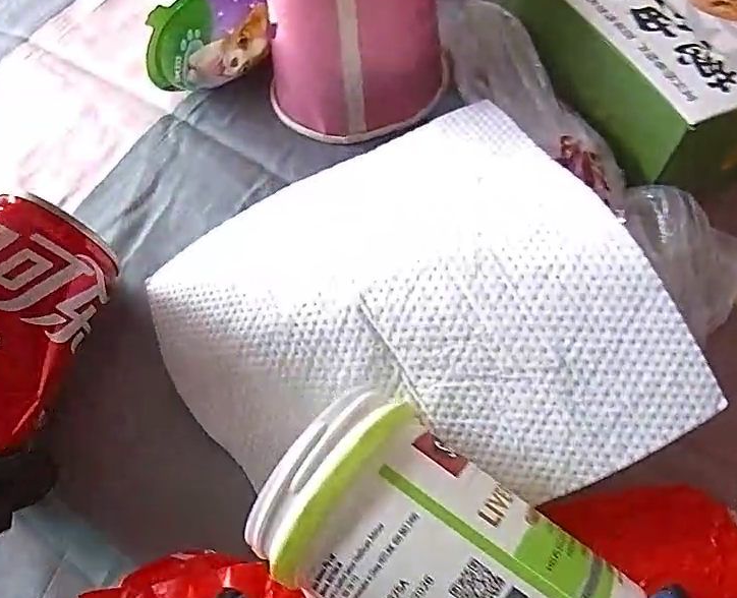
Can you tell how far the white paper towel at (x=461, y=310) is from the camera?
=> Around 159mm
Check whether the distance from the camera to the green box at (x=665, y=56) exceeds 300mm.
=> Nope
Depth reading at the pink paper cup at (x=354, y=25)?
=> Around 196mm
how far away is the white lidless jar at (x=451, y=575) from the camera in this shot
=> Around 115mm
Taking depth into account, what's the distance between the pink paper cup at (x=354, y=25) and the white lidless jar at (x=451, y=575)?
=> Around 169mm
